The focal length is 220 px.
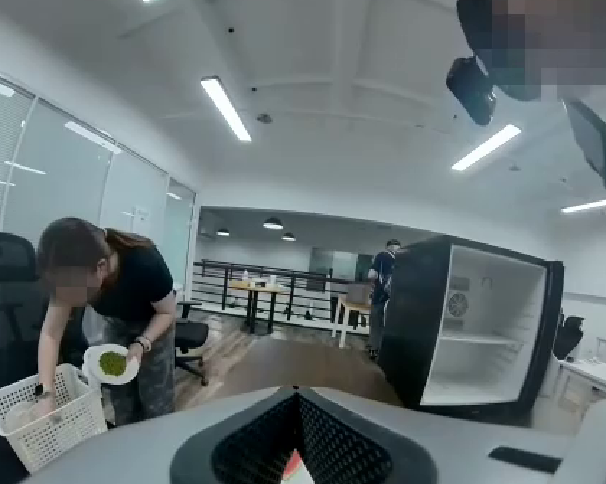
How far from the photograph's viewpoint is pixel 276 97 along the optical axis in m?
3.255

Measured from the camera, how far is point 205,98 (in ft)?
9.734

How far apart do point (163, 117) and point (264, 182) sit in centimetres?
199.7

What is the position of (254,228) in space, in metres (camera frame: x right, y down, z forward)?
(-1.356, -0.404, 6.101)

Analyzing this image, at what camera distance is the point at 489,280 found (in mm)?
658

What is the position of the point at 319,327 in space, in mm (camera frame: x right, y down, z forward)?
(329, 1630, 3922)

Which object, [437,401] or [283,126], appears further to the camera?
[283,126]

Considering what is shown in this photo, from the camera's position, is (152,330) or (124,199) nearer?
(152,330)

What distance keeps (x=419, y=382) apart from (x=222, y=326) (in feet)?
11.116

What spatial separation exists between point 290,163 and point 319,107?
43.94 inches

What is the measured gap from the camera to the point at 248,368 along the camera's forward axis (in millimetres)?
670

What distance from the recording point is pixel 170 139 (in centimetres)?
303.6

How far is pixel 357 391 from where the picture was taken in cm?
58.6

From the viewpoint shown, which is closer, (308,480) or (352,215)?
(308,480)

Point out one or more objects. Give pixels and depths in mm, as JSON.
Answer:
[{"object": "fridge", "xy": [473, 329], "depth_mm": 640}]

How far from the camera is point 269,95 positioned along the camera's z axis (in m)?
3.217

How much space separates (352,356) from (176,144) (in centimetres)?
389.2

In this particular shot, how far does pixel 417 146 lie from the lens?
3752 millimetres
